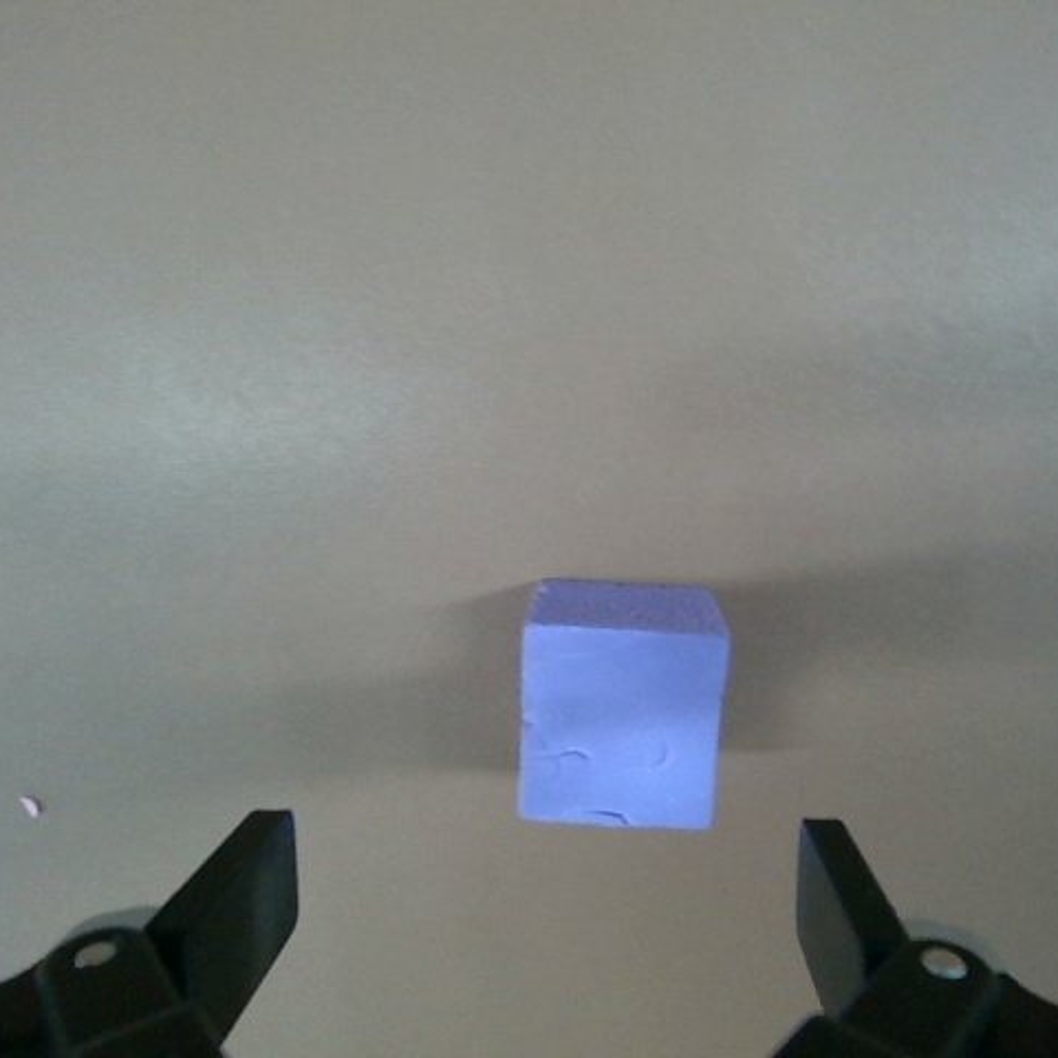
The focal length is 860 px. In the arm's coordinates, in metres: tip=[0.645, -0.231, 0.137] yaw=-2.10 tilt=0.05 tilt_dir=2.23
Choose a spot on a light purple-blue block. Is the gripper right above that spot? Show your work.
Light purple-blue block: pixel (622, 660)
Going straight down, the gripper lands at: (571, 714)
Gap right in the picture ≈ 0.015 m
Gap up in the picture ≈ 0.017 m
Picture right, in the arm's axes = (cos(yaw), sin(yaw)) = (cos(-2.10), sin(-2.10)) = (-0.505, -0.863)
Picture up, in the arm's axes = (-sin(yaw), cos(yaw)) = (0.863, -0.505)
Move = gap right × picture right + gap up × picture up = 0.015 × (-0.505, -0.863) + 0.017 × (0.863, -0.505) = (0.007, -0.022) m
Target = tip + move = (0.645, -0.231) + (0.007, -0.022) = (0.652, -0.253) m
Distance to move = √(0.007² + (-0.022)²) = 0.023 m
Lined up (within 0.02 m)? 0.023 ≥ 0.02, so no
